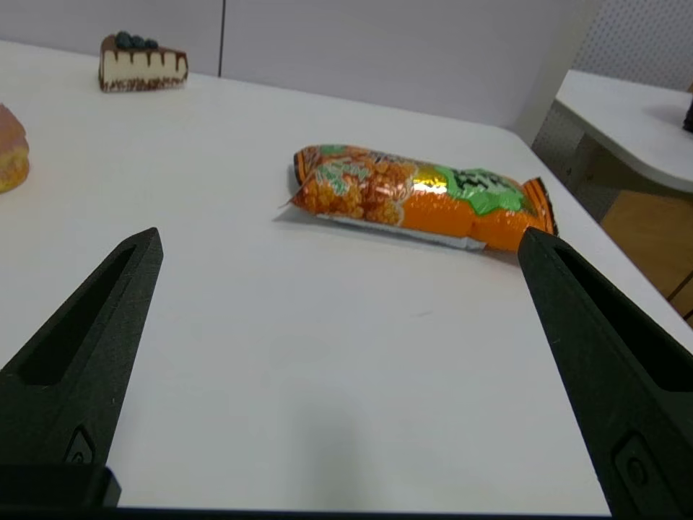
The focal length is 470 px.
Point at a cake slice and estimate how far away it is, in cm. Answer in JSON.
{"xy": [141, 66], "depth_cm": 50.6}
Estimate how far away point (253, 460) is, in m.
0.200
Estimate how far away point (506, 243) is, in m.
0.343
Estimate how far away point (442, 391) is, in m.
0.247
